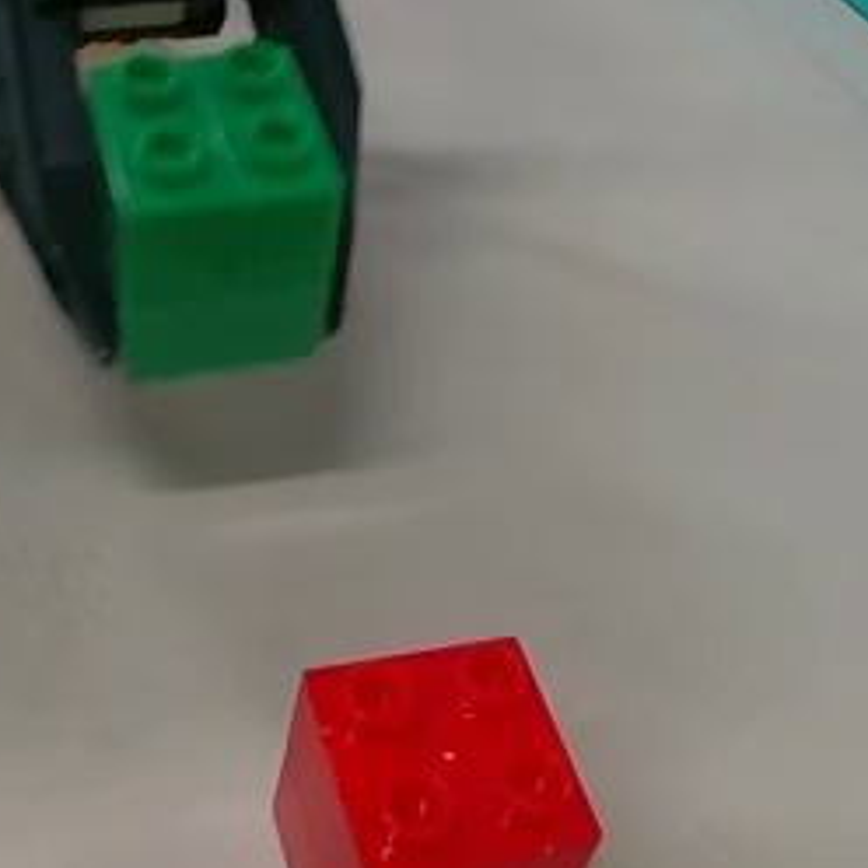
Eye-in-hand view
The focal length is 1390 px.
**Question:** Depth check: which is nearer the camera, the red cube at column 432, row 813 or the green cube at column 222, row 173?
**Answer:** It's the red cube.

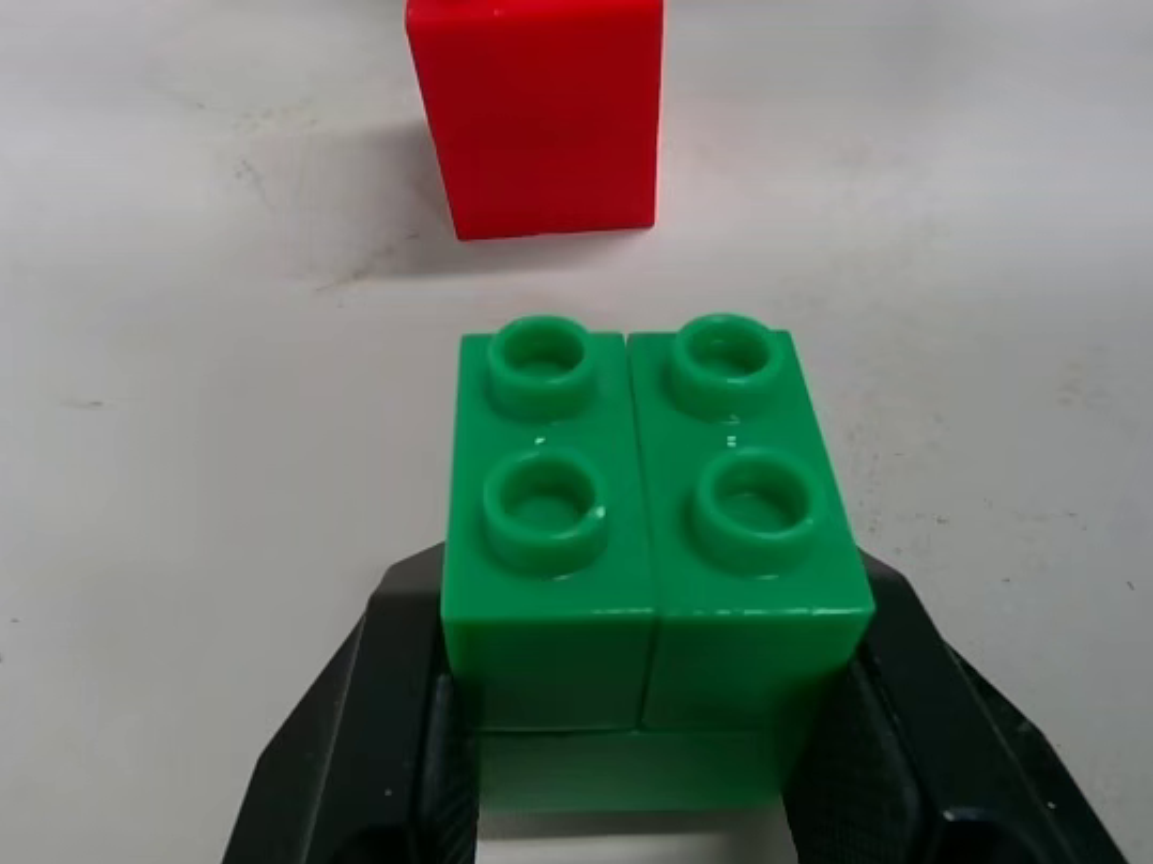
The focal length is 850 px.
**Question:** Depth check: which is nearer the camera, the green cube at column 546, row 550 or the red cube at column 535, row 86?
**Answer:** It's the green cube.

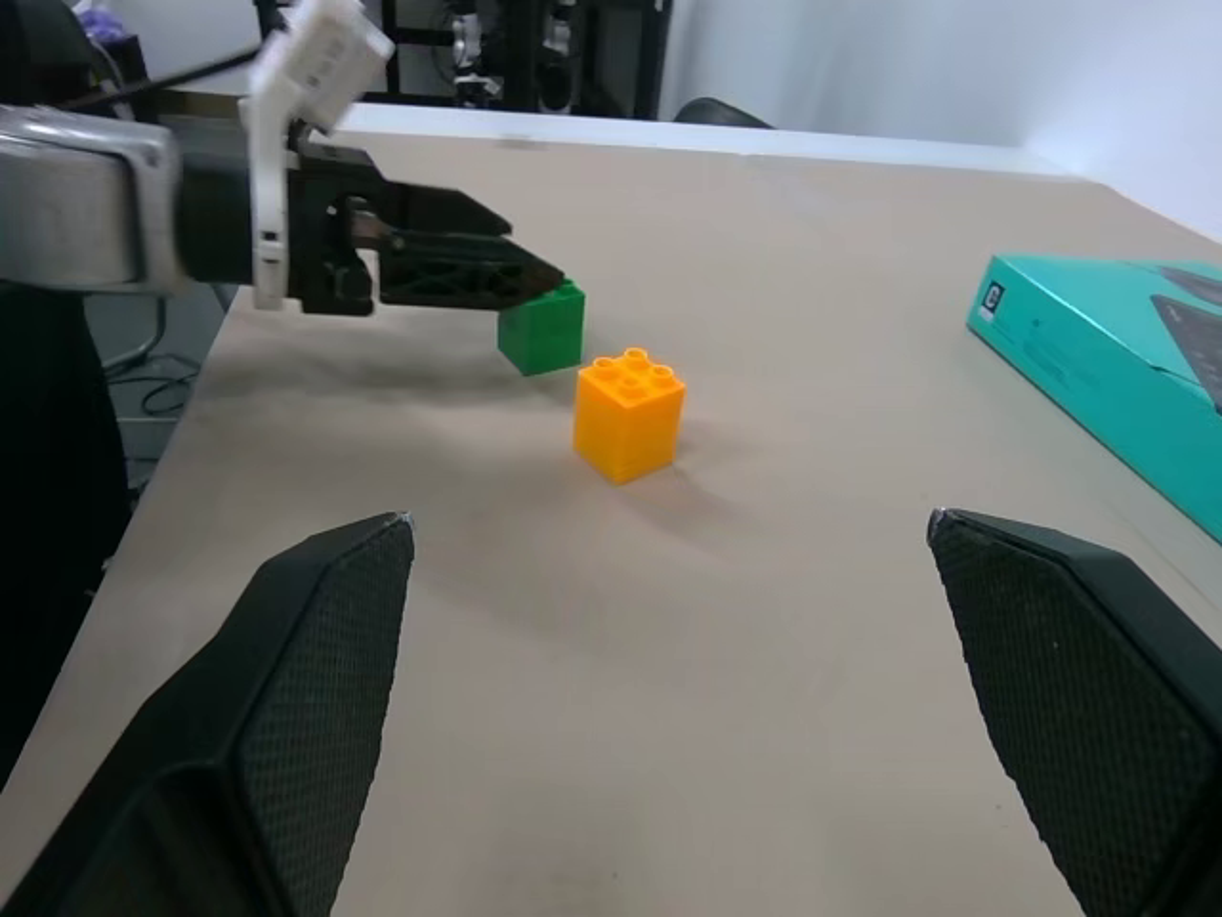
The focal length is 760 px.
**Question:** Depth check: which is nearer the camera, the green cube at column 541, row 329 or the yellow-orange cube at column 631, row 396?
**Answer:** It's the yellow-orange cube.

